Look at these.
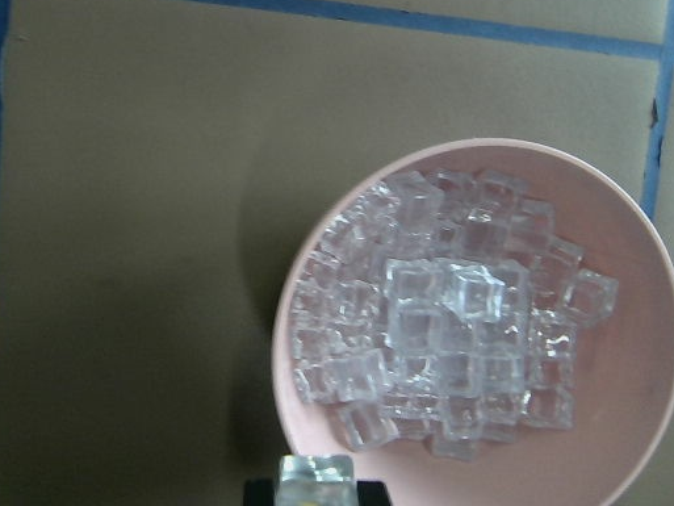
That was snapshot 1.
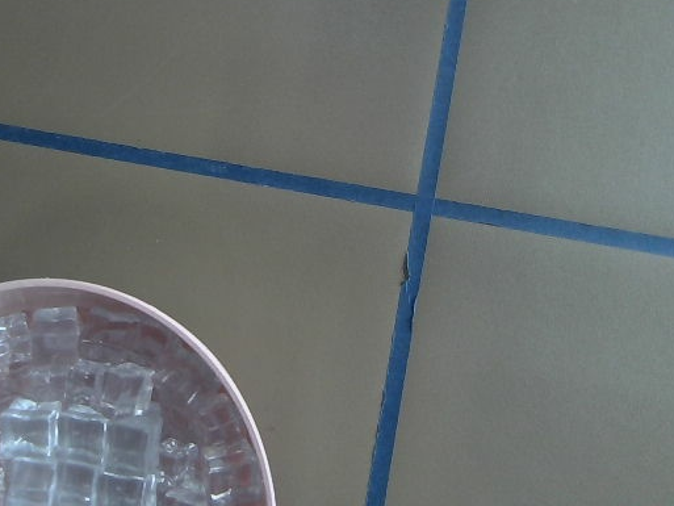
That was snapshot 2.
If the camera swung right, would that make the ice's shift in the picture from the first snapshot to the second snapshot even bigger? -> yes
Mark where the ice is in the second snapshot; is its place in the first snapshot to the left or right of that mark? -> right
